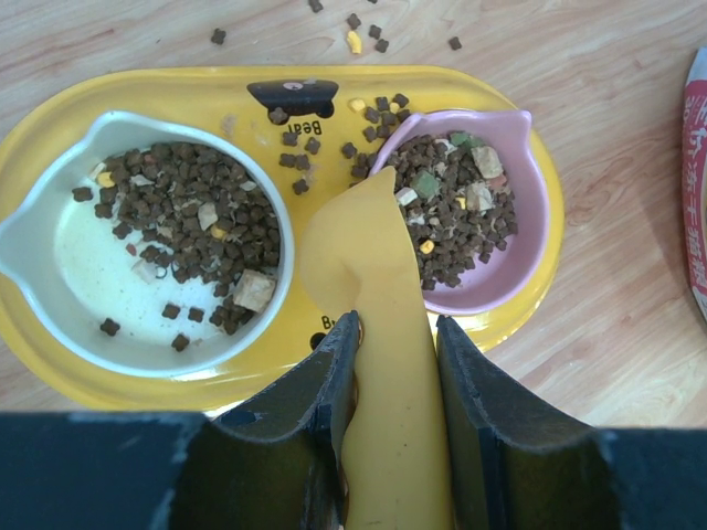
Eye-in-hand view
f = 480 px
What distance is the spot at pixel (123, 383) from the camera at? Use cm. Approximately 27.1 cm
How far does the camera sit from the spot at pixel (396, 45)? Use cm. Approximately 32.9 cm
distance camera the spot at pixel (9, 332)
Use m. Approximately 0.287 m
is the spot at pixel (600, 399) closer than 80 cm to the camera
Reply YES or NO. YES
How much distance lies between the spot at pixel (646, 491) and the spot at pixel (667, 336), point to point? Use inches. Approximately 17.4 in
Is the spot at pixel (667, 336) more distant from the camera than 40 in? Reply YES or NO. NO
